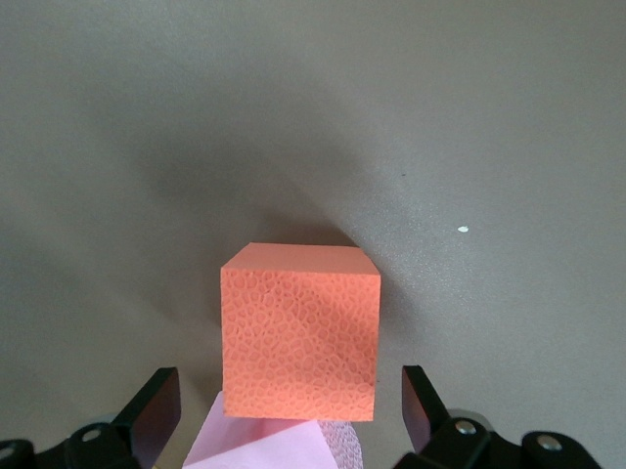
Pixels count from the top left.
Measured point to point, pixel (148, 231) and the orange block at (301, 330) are 4.3 in apart.
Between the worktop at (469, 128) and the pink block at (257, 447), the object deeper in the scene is the worktop.
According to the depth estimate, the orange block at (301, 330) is 5.4 in from the camera.
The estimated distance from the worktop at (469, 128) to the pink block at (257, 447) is 6.8 in.
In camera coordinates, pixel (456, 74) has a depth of 7.2 in.
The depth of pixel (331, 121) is 7.4 in.
